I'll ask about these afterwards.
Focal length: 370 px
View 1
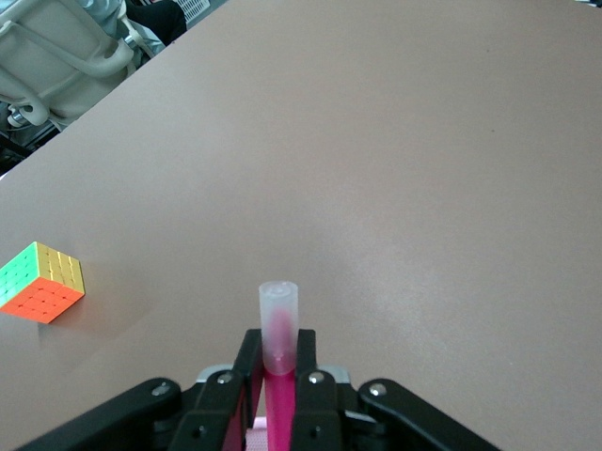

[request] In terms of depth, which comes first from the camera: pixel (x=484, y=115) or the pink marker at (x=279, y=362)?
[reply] the pink marker at (x=279, y=362)
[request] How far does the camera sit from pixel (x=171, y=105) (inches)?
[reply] approximately 21.9 inches
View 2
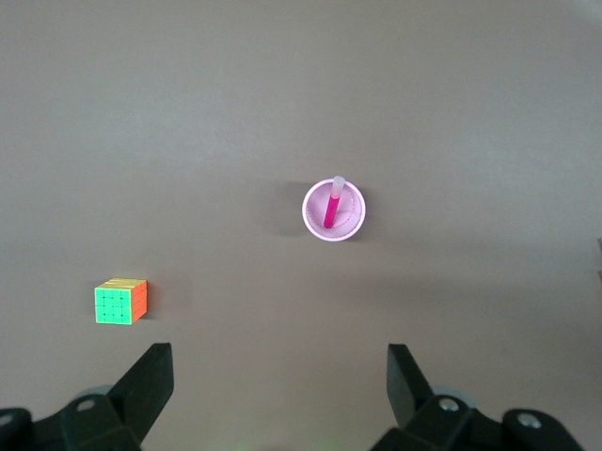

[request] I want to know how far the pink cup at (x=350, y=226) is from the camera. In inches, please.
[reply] approximately 22.0 inches
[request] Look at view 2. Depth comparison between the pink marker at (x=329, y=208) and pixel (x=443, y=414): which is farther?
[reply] the pink marker at (x=329, y=208)
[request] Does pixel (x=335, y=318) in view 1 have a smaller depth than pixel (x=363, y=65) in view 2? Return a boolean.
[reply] true
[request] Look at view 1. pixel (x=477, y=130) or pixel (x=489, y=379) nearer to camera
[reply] pixel (x=489, y=379)
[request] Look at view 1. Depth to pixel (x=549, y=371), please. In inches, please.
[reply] approximately 9.2 inches
